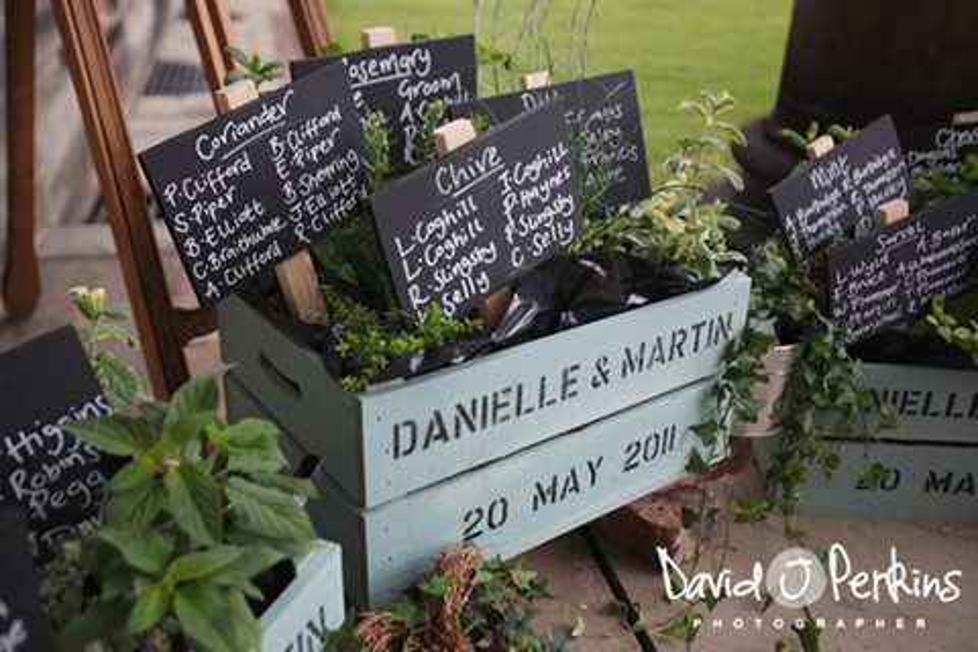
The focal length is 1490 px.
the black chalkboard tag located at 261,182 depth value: 5.2ft
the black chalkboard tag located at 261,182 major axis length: 0.8ft
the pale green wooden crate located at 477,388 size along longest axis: 1.7ft
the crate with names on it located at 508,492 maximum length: 1.5ft
